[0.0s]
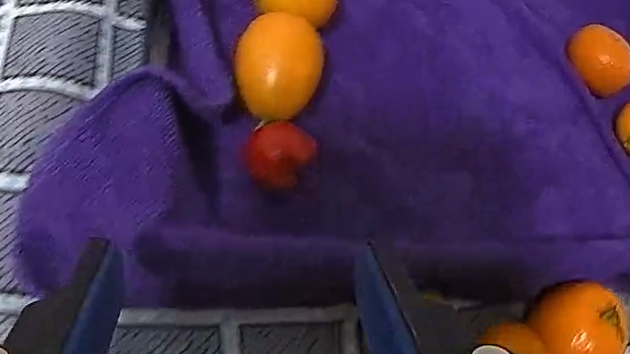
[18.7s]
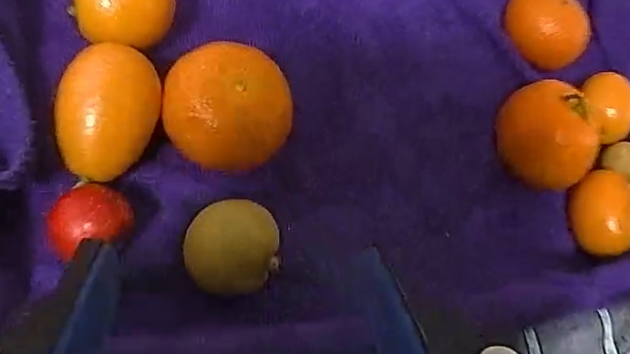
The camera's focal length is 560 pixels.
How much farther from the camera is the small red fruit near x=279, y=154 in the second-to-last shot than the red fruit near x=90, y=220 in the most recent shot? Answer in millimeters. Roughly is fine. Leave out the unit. 34
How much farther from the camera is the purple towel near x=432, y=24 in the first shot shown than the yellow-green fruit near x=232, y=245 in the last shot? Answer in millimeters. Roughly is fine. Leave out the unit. 116
